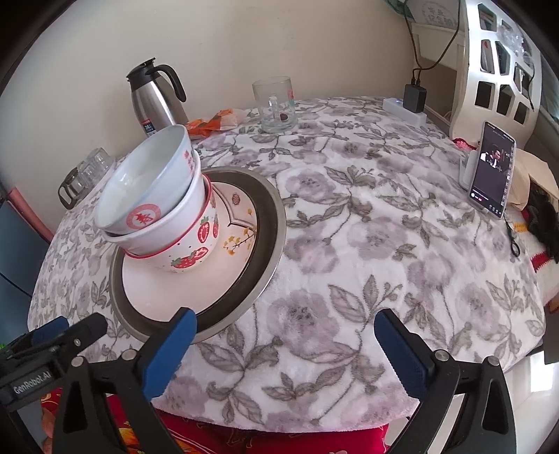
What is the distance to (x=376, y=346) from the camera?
17.6cm

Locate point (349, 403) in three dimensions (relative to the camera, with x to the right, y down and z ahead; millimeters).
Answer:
(60, 143, 149)

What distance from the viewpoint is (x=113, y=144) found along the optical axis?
561mm

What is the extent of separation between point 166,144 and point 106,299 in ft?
0.905

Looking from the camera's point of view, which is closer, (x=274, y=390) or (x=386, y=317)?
(x=386, y=317)

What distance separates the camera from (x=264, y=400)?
0.164 meters

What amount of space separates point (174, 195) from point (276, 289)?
0.142 metres

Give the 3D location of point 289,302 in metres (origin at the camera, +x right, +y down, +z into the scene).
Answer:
(0.006, 0.058, 0.217)

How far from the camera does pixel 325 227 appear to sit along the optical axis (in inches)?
10.21

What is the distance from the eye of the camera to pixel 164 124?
1.398 feet

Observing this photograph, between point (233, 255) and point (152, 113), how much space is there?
476 mm

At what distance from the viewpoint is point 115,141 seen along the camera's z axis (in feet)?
1.827

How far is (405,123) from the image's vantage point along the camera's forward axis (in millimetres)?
381

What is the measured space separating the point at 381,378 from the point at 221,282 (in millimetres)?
178

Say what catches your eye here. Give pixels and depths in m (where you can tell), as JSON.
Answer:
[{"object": "phone", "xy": [493, 171]}, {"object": "strawberry-printed bowl", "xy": [190, 257], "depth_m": 0.186}, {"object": "clear glass mug", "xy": [276, 105]}]

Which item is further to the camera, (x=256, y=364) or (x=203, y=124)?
(x=203, y=124)

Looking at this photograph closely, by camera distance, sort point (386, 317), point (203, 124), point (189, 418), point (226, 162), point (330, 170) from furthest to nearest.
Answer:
1. point (203, 124)
2. point (226, 162)
3. point (330, 170)
4. point (189, 418)
5. point (386, 317)

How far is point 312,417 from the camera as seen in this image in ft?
0.484
